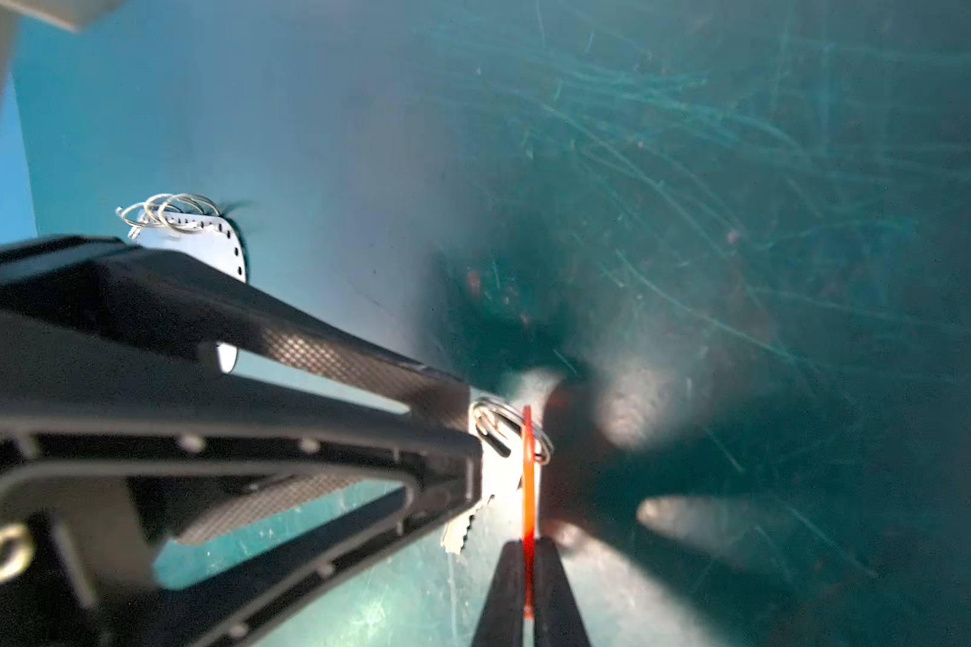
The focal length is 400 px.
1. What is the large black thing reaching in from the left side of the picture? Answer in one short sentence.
It is another robot gripper with dark fingers.
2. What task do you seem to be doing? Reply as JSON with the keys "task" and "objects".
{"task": "putting a tag on a key's ring, or taking it off", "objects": ["red-orange tag", "key with metal rings"]}
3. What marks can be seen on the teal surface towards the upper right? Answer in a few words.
Thin, light scratches
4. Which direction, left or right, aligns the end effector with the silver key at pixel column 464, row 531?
left
